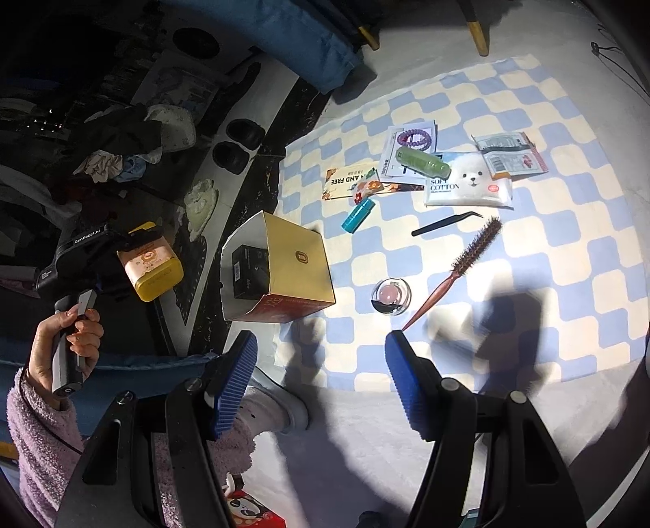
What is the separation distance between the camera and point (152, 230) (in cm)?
25.5

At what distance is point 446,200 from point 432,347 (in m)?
0.214

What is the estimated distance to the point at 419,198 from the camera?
36.9cm

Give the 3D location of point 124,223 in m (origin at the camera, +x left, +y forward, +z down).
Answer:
(1.315, 1.282, -0.339)

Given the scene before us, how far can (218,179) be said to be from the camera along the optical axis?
0.938 m

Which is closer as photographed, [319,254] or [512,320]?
[512,320]

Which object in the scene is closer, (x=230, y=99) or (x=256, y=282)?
(x=256, y=282)

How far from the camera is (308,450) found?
0.429 meters

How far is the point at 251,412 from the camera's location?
1.319 ft

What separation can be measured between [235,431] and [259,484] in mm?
396

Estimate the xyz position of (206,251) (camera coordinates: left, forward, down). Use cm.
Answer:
(43.0, 87.7, -8.6)

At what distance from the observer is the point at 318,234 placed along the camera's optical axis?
1.604 feet

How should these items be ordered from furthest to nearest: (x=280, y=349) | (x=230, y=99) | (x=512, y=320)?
(x=230, y=99) > (x=280, y=349) > (x=512, y=320)

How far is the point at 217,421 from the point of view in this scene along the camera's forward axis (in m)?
0.063

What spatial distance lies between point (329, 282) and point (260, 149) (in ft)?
1.867

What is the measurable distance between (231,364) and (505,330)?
1.064 feet

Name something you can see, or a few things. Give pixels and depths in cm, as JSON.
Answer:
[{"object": "cotton pack", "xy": [467, 185], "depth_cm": 29.7}, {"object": "green bottle", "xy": [423, 160], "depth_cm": 32.3}, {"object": "sachet", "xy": [510, 158], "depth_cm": 25.2}, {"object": "checkered mat", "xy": [528, 251], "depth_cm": 24.6}, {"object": "compact", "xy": [390, 297], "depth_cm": 35.7}, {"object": "box", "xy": [284, 272], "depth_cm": 37.4}]

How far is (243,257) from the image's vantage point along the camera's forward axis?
1.509 ft
